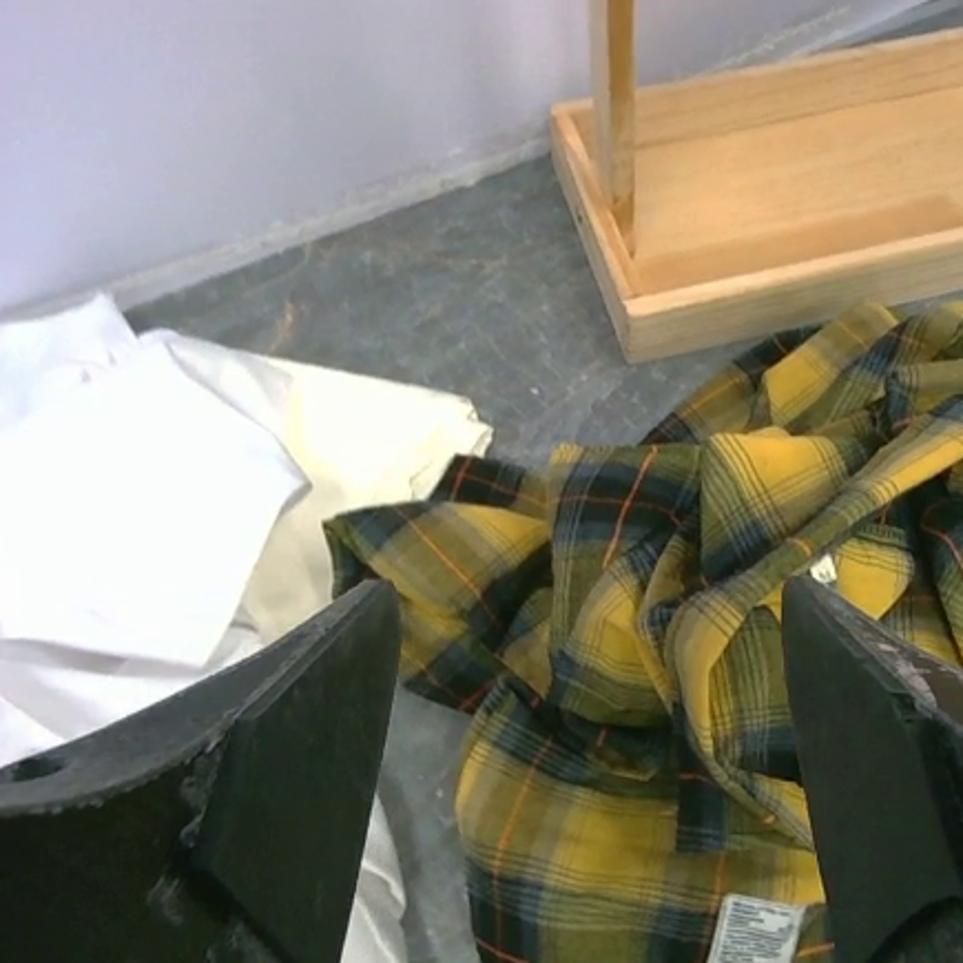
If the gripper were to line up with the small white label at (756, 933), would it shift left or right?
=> right
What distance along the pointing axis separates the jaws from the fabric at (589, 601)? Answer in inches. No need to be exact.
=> 5
